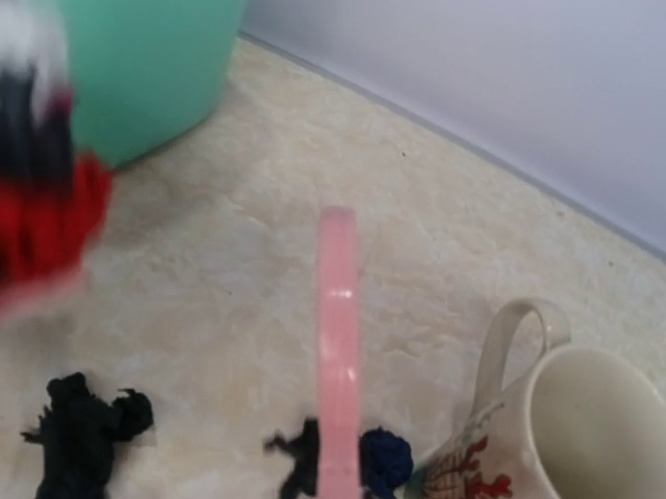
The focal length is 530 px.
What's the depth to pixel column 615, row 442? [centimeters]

Depth: 22.8 centimeters.

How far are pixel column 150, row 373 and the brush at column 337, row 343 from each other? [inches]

Around 8.5 inches, point to point.

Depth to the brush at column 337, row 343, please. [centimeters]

Depth: 12.4 centimeters.

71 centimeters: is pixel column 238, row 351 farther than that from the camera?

nope

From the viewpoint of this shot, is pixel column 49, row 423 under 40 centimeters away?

yep

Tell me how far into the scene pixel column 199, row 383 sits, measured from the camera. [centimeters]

Approximately 30.8 centimeters.

